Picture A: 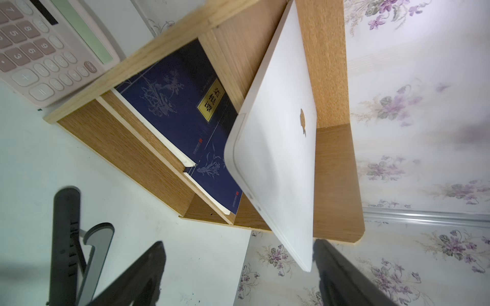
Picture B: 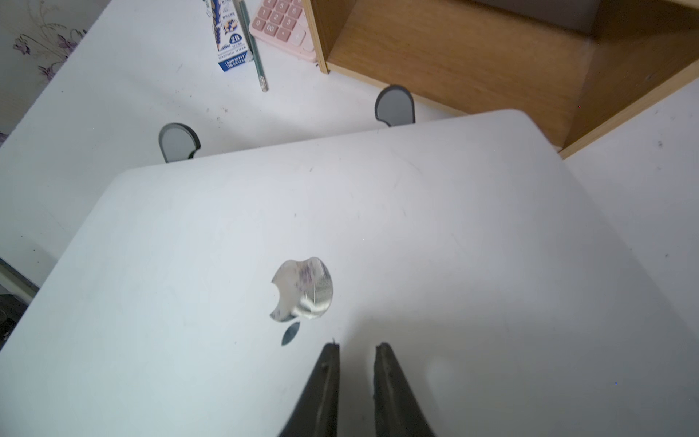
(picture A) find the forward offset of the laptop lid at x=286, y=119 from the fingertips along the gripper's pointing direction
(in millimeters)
104 millimeters
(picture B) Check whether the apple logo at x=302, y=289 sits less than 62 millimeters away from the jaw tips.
yes
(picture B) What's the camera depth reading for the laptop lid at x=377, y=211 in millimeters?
137 millimeters
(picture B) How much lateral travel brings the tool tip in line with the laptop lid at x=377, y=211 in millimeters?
right 14 millimeters
